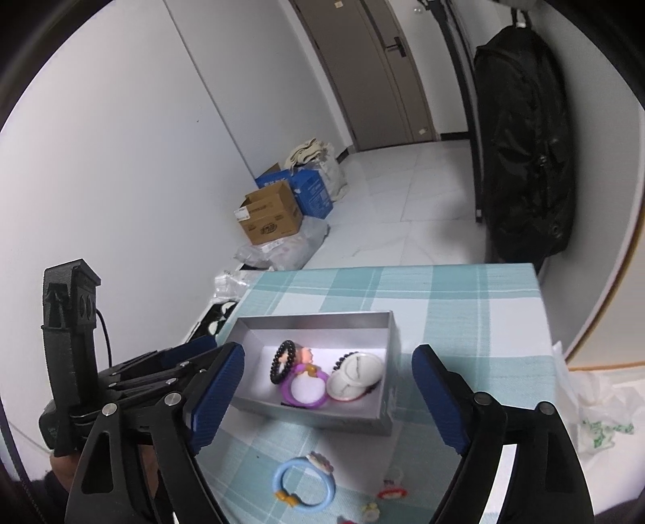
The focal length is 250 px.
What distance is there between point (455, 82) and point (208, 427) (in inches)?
96.12

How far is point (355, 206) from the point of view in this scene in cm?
142.9

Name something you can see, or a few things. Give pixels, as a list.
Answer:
- blue bangle (304, 482)
- crumpled plastic bag (597, 411)

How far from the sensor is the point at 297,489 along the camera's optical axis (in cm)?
16.5

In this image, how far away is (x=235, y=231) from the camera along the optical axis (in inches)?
46.96

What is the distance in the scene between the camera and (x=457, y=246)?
35.32 inches

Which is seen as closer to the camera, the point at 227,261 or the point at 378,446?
the point at 378,446

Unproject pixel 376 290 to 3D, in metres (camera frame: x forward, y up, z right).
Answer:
(0.320, -0.014, 0.061)

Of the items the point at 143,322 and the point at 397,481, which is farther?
the point at 143,322

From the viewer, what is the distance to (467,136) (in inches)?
68.21

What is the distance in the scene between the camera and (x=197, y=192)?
980 millimetres

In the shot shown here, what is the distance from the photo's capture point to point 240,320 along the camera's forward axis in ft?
0.913

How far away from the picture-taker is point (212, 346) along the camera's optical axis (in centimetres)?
21.0

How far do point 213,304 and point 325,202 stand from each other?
846 mm

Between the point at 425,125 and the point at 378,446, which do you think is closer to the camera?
the point at 378,446

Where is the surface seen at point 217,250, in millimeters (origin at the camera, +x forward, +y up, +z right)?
(1108, 141, -537)

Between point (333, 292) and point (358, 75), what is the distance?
7.625ft

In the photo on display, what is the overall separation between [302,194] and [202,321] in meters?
0.805
